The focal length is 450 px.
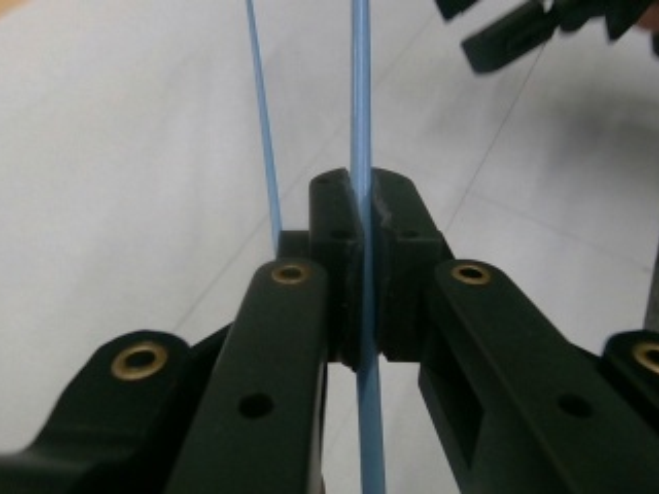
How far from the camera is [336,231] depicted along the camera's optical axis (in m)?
0.090

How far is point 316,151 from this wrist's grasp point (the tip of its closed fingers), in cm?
18.7

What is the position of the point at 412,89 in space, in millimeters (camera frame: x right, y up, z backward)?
(60, 114, -323)

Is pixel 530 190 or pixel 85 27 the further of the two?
pixel 85 27

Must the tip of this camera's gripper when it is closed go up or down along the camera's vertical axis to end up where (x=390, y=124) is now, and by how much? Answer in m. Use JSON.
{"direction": "up", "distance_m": 0.078}

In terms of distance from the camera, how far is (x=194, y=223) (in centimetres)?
25.2

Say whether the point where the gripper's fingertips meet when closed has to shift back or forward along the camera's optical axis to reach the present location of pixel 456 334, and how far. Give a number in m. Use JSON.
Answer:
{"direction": "back", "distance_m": 0.037}

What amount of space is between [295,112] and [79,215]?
5.91 inches

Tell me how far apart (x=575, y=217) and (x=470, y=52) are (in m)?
0.116

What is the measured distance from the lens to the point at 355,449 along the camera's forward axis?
190mm

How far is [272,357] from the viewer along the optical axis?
0.197 ft

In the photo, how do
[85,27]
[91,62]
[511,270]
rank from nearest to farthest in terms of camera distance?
[511,270] → [91,62] → [85,27]

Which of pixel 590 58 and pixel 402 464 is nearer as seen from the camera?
pixel 402 464

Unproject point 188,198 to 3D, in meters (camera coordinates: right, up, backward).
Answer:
(-0.083, 0.028, -0.262)

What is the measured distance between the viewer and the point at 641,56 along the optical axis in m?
0.352

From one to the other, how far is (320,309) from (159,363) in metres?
0.025

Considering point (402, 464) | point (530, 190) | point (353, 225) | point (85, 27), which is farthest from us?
point (85, 27)

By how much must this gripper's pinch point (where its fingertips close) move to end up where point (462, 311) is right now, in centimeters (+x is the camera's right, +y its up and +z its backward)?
(1.7, -1.5, 3.8)

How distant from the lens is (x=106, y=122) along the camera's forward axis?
294 millimetres

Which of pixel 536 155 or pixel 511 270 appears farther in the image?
pixel 536 155

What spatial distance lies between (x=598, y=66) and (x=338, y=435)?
0.336m

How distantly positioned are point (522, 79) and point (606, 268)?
0.164 m

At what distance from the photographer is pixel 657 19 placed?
24.3 centimetres

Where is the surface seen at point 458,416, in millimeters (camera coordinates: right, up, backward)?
(22, -29, -76)

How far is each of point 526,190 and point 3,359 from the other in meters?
0.293

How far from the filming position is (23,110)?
0.298 meters

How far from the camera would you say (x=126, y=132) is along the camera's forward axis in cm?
28.9
